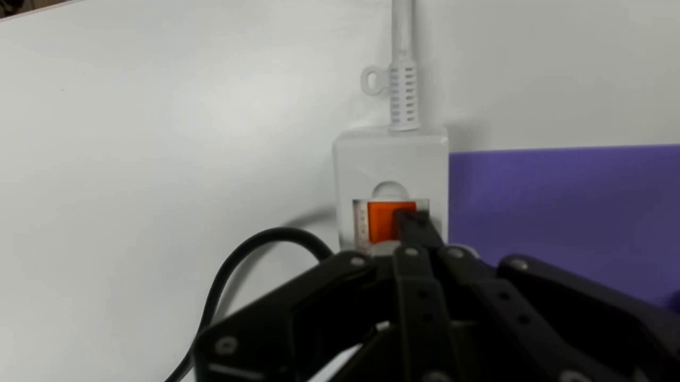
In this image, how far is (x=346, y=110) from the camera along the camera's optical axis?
7.81 inches

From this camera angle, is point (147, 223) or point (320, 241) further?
point (147, 223)

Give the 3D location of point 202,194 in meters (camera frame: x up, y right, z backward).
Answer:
(-0.001, -0.082, -0.230)

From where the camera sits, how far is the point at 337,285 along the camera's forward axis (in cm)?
10.8

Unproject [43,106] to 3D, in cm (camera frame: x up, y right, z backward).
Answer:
(5.2, -17.9, -23.5)

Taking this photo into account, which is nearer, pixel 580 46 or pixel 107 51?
pixel 580 46

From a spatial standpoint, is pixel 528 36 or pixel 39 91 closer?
pixel 528 36

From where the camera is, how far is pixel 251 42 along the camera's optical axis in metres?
0.198

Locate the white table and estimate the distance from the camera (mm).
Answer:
(160, 106), 219 mm

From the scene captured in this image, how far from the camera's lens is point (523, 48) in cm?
17.5

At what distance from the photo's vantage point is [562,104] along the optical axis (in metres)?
0.178

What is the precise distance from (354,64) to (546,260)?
0.139 metres

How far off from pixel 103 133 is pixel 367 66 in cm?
16.1

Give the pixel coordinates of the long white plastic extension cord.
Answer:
(390, 154)

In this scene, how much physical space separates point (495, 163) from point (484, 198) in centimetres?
1.8

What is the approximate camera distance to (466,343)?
0.293ft

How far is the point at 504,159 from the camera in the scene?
7.46 inches

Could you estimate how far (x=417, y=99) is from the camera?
0.190 m

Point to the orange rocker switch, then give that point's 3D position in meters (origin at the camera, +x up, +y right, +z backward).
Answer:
[380, 223], at (-0.013, 0.017, -0.170)

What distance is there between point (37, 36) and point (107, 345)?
20.9 cm
